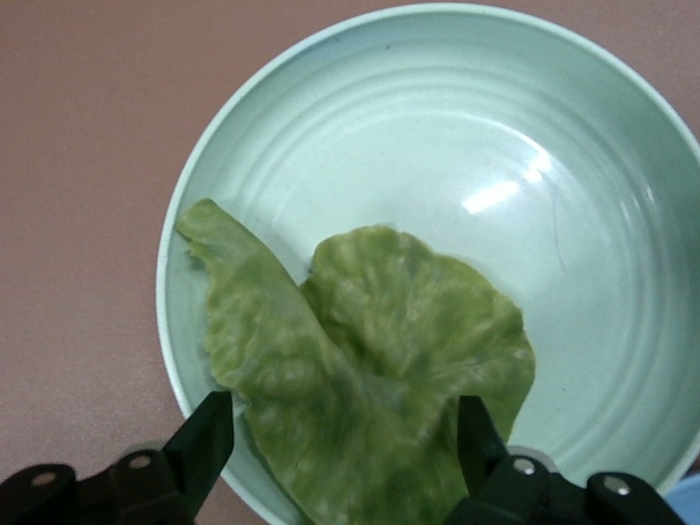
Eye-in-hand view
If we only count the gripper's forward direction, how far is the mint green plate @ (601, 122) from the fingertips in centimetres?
2.7 centimeters

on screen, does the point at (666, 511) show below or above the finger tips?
Below

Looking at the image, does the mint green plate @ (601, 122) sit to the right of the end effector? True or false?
True

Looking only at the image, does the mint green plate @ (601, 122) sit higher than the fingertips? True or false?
True

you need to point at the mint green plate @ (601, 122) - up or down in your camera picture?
Up

